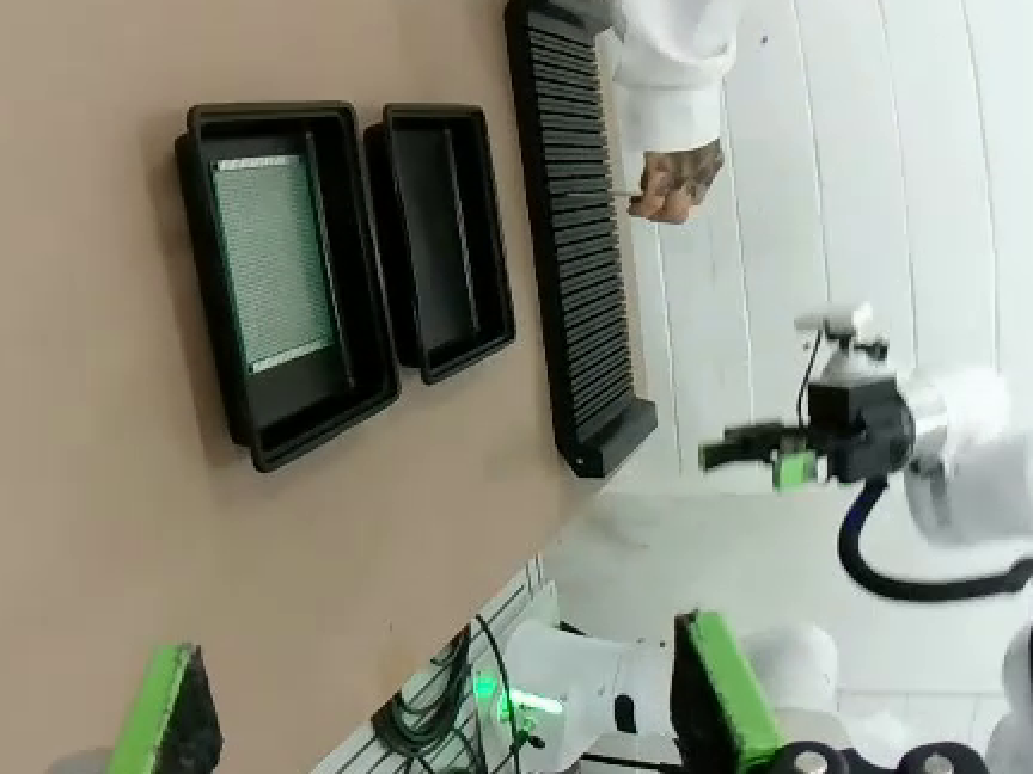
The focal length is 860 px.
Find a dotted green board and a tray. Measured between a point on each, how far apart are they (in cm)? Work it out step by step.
Dotted green board: at (264, 194), depth ≈ 47.8 cm
Tray: at (429, 151), depth ≈ 62.8 cm
Offset in the image plane ≈ 10.9 cm
Depth offset = 62.8 − 47.8 = 15.0 cm
Distance = √(offset in the image plane² + depth offset²) = √(10.9² + 15.0²) = 18.5 cm
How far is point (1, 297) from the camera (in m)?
0.331
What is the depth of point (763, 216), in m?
1.843
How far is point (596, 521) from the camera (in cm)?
215.9
